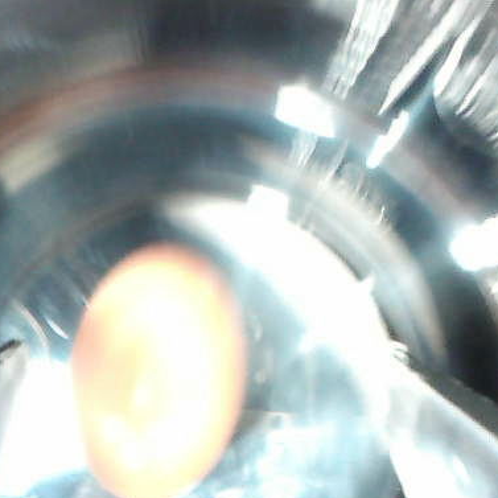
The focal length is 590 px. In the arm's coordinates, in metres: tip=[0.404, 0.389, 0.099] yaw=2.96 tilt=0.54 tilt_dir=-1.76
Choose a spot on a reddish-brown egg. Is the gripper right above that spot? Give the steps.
Reddish-brown egg: at (161, 375)
Where the gripper would land: (209, 354)
Offset right in the image: about -0.011 m
Offset up in the image: about -0.005 m
Image right, in the arm's axes = (cos(yaw), sin(yaw)) = (cos(2.96), sin(2.96)) = (-0.984, 0.181)
Image up, in the arm's axes = (-sin(yaw), cos(yaw)) = (-0.181, -0.984)
Move = offset right * image right + offset up * image up = -0.011 * (-0.984, 0.181) + (-0.005) * (-0.181, -0.984) = (0.012, 0.003) m
New position = tip + move = (0.404, 0.389) + (0.012, 0.003) = (0.416, 0.392) m
Length of the move = sqrt(0.012^2 + 0.003^2) = 0.012 m
Lined up (within 0.02 m)? 0.012 < 0.02, so yes
